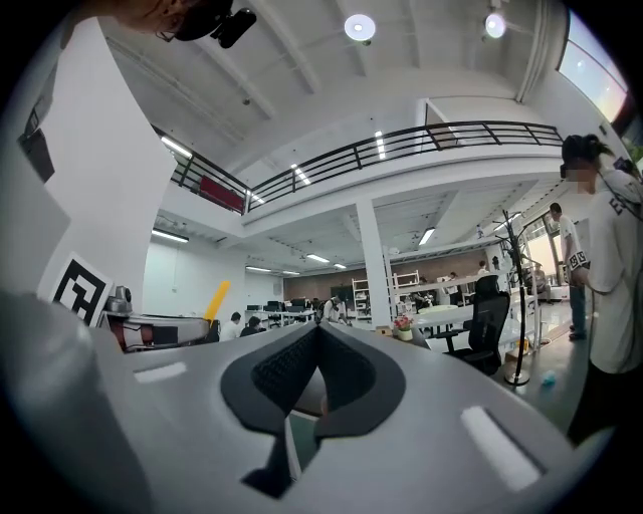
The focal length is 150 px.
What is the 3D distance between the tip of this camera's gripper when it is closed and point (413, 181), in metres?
2.108

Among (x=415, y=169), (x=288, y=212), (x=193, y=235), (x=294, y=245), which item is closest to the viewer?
(x=415, y=169)

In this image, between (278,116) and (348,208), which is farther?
(278,116)

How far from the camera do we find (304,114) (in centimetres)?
283.4

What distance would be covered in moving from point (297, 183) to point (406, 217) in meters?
2.266

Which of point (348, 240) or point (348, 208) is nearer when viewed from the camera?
point (348, 208)

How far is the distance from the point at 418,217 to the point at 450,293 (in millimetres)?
3557

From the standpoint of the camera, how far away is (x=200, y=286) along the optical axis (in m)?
2.863

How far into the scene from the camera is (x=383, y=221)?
9.775 ft

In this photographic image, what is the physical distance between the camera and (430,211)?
2577mm

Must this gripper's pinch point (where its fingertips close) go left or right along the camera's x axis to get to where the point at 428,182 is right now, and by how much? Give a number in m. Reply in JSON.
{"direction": "right", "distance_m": 1.307}

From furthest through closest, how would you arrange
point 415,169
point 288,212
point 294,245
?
point 294,245
point 288,212
point 415,169

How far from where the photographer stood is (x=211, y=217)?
91.18 inches

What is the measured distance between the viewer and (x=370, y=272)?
1657mm

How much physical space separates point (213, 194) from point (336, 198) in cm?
248.5

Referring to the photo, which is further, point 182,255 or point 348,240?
point 348,240

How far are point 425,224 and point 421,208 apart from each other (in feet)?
2.957

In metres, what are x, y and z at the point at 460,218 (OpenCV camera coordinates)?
(3.308, -0.827, 2.821)

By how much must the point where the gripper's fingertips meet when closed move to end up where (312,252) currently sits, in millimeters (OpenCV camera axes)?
(-288, -70, 4846)

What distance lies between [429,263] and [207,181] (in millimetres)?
6717

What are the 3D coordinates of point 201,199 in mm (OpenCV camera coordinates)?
(-2120, -947, 2173)

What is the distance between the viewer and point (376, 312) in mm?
1540

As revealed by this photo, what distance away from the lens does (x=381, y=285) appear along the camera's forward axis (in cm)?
158.0

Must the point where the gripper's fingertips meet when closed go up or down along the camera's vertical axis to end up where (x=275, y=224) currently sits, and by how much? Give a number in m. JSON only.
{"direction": "up", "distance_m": 0.523}

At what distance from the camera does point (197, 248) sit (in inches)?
115.21

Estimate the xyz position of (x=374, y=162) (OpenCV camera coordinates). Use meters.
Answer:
(0.848, -1.475, 2.170)

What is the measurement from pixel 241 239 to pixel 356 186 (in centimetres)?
236.2
